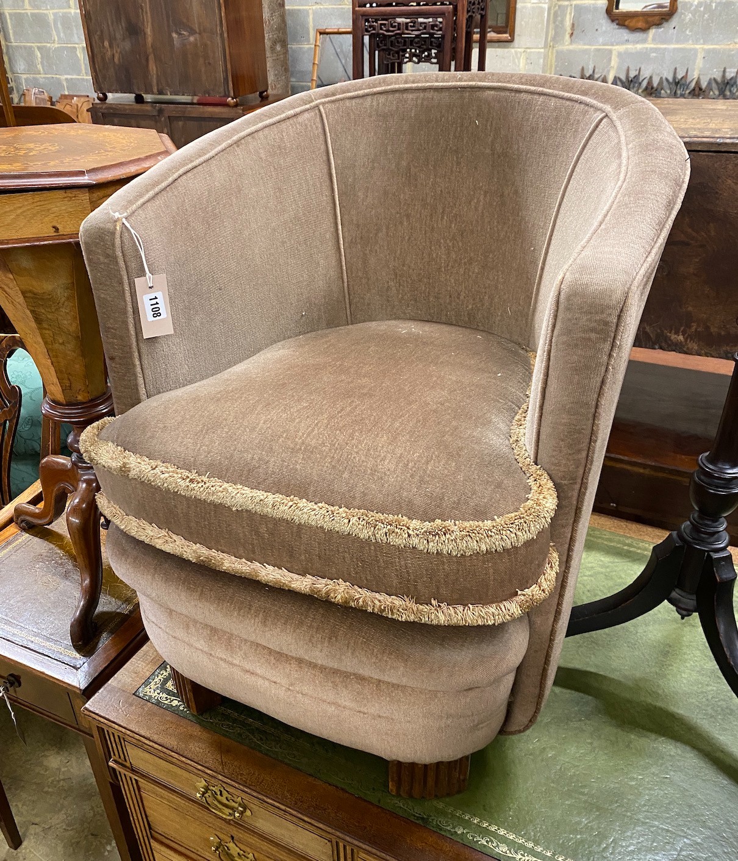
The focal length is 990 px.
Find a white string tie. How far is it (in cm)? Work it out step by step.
Position in the image: (139, 246)
Edges: (119, 213), (154, 285)
Apparent span = √((154 − 119)² + (285 − 213)²) = 80 px
Real span ≈ 8.7 cm
Depth = focal length × real span / apparent span = 990 × 8.7 / 80 = 107.7 cm
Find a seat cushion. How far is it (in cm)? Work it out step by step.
Position in the image: (349, 472)
Edges: (83, 451), (552, 489)
Apparent span = √((552 − 83)² + (489 − 451)²) = 471 px
Real span ≈ 47.0 cm
Depth = focal length × real span / apparent span = 990 × 47.0 / 471 = 98.8 cm
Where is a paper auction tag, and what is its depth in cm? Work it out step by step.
Position in the image: (154, 307)
Edges: (154, 275), (158, 336)
Apparent span = √((158 − 154)² + (336 − 275)²) = 61 px
Real span ≈ 6.8 cm
Depth = focal length × real span / apparent span = 990 × 6.8 / 61 = 110.4 cm
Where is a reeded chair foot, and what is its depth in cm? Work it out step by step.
Position in the image: (429, 778)
Edges: (389, 781), (468, 775)
Apparent span = √((468 − 389)² + (781 − 775)²) = 79 px
Real span ≈ 8.6 cm
Depth = focal length × real span / apparent span = 990 × 8.6 / 79 = 107.8 cm
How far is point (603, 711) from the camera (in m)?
1.210
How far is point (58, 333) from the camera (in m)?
1.269
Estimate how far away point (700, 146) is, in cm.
147.5
